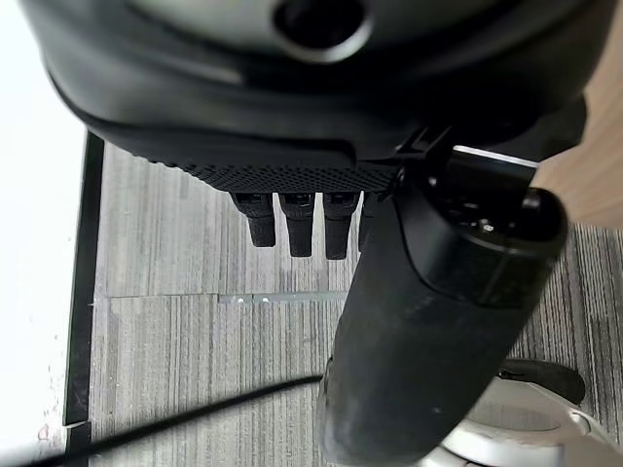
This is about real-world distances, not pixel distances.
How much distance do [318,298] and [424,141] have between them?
49.4 centimetres

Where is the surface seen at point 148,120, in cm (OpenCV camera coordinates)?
(-3.2, -2.3, 5.4)

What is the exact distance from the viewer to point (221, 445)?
1.834 feet

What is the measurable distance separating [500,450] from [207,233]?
1.866ft

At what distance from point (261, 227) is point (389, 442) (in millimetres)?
117

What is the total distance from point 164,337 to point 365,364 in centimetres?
63.8

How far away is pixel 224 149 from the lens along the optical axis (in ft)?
0.201

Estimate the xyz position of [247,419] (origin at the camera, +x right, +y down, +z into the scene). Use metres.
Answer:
(-0.145, 0.328, 0.550)

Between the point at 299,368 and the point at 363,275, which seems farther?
the point at 299,368

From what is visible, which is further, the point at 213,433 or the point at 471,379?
the point at 213,433

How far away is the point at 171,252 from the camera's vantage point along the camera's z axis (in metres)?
0.616

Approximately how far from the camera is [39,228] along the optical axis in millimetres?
604

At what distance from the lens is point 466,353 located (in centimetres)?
6.4

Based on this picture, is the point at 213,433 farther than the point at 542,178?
Yes

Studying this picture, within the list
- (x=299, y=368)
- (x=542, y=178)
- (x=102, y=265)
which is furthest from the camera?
(x=102, y=265)

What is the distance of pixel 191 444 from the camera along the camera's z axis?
0.570 m

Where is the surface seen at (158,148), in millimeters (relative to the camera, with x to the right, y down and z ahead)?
(-35, -20, 62)

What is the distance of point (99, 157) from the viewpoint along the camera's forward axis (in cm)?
69.6

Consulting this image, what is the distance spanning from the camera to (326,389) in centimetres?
9.9

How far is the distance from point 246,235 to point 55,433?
544mm

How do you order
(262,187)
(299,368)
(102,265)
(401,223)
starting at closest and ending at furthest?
1. (401,223)
2. (262,187)
3. (299,368)
4. (102,265)

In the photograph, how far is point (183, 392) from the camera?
1.888 ft

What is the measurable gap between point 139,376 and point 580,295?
79.3 centimetres
